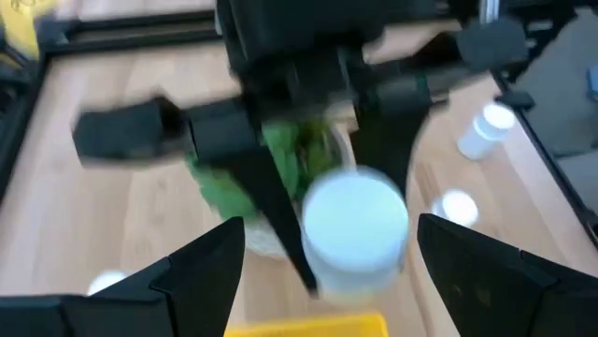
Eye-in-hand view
1. Is the bottle near (492, 123) small enough across to fit a 3.2 inches opening?
(A) No
(B) Yes
(B)
2. Camera distance of the bottle near (492, 123)?
(A) 15 inches
(B) 25 inches
(A)
